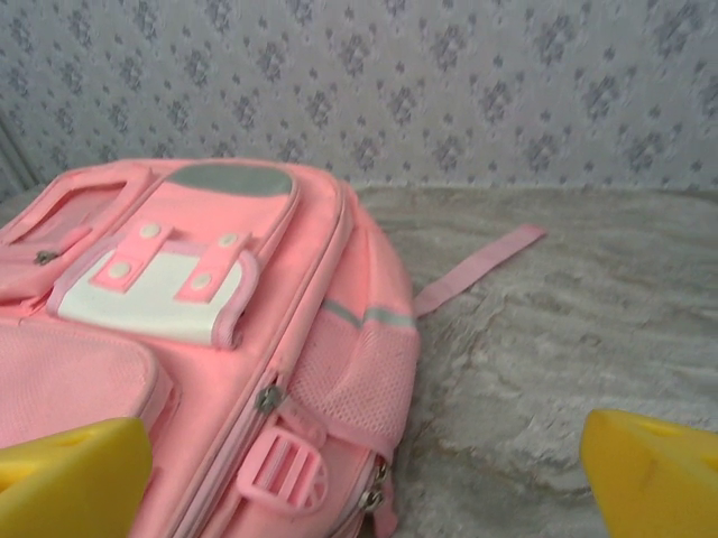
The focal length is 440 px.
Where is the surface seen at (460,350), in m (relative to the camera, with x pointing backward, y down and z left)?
(-0.346, 0.065, -0.078)

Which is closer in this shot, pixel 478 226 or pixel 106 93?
pixel 478 226

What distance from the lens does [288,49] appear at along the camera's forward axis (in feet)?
1.813

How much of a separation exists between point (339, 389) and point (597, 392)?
0.184 m

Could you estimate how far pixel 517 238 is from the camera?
1.506ft

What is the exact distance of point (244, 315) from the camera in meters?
0.250

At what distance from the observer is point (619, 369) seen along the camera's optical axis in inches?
12.25

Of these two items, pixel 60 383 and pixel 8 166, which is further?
pixel 8 166

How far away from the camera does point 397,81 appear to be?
1.741 feet

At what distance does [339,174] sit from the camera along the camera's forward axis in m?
0.635

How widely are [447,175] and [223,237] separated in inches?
15.12

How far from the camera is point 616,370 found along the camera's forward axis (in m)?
0.312

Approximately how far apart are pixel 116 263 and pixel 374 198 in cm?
36.2

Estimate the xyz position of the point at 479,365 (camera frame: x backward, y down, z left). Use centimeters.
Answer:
(-33.1, 7.4, -8.9)

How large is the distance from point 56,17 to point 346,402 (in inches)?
28.32

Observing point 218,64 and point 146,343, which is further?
point 218,64

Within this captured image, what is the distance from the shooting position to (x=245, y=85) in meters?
0.599

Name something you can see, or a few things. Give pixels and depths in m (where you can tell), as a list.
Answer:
- mesh pocket (348, 364)
- plastic buckle (286, 471): 0.200 m
